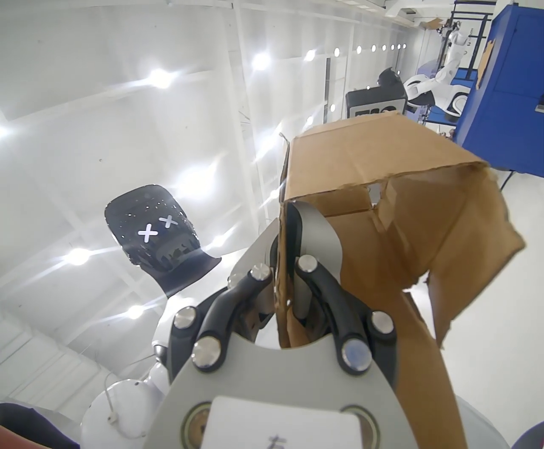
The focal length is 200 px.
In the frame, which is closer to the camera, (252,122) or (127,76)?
(127,76)

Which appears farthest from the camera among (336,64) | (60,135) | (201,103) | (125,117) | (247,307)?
(336,64)

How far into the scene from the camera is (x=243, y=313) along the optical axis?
0.076 m

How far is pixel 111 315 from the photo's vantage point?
309.5cm

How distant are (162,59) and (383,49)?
636.0 centimetres

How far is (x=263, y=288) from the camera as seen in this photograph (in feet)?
0.269

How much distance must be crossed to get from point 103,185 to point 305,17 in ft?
16.313

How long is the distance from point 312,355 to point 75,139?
3647mm

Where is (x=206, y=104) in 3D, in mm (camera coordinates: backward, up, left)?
(-3386, 1854, 1184)

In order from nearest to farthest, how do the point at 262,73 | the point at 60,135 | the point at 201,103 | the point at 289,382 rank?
the point at 289,382
the point at 60,135
the point at 201,103
the point at 262,73

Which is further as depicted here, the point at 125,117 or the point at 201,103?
the point at 201,103

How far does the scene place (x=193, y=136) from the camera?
133.87 inches

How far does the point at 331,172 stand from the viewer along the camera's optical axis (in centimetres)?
10.2

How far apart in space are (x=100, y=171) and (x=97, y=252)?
1187mm

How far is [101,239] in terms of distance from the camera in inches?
113.47

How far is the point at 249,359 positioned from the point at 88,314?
4.318m

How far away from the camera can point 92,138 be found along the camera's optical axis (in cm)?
252.2

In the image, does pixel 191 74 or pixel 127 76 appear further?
pixel 191 74

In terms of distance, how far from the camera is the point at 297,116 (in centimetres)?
475.9

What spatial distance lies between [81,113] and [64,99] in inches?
8.66

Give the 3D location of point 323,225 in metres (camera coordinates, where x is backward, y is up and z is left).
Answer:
(-0.101, -0.006, -0.023)

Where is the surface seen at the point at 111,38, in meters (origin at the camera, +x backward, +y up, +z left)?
(-2.324, 2.221, 2.104)

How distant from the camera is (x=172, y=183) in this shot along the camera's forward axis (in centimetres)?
339.7
